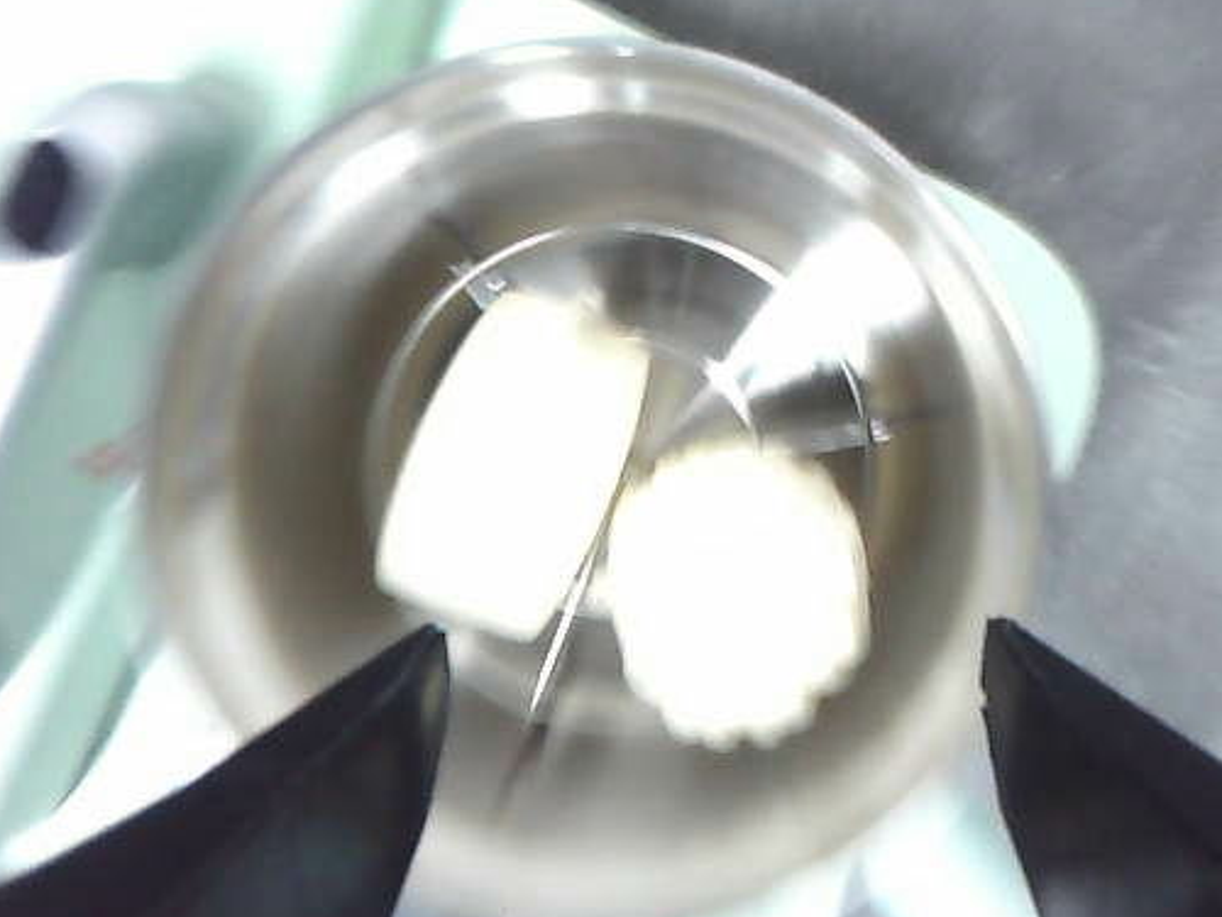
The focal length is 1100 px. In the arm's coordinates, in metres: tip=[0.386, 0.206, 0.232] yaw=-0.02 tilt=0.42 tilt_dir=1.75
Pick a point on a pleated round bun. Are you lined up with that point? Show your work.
Pleated round bun: pixel (741, 590)
Where the gripper would land: (753, 573)
Offset right in the image ≈ -0.003 m
Offset up in the image ≈ -0.003 m
Image right, in the arm's axes = (cos(yaw), sin(yaw)) = (cos(-0.02), sin(-0.02)) = (1.000, -0.020)
Image up, in the arm's axes = (-sin(yaw), cos(yaw)) = (0.020, 1.000)
Move = offset right × image right + offset up × image up = -0.003 × (1.000, -0.020) + (-0.003) × (0.020, 1.000) = (-0.003, -0.003) m
Target = tip + move = (0.386, 0.206) + (-0.003, -0.003) = (0.383, 0.203) m
Length of the move = √((-0.003)² + (-0.003)²) = 0.004 m
Lined up (within 0.02 m)? 0.004 < 0.02, so yes
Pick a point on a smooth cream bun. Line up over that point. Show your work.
Smooth cream bun: pixel (514, 458)
Where the gripper would land: (753, 573)
Offset right in the image ≈ -0.043 m
Offset up in the image ≈ 0.021 m
Image right, in the arm's axes = (cos(yaw), sin(yaw)) = (cos(-0.02), sin(-0.02)) = (1.000, -0.020)
Image up, in the arm's axes = (-sin(yaw), cos(yaw)) = (0.020, 1.000)
Move = offset right × image right + offset up × image up = -0.043 × (1.000, -0.020) + 0.021 × (0.020, 1.000) = (-0.043, 0.022) m
Target = tip + move = (0.386, 0.206) + (-0.043, 0.022) = (0.343, 0.228) m
Length of the move = √((-0.043)² + 0.022²) = 0.048 m
Lined up to begin with (within 0.02 m)? 0.048 ≥ 0.02, so no
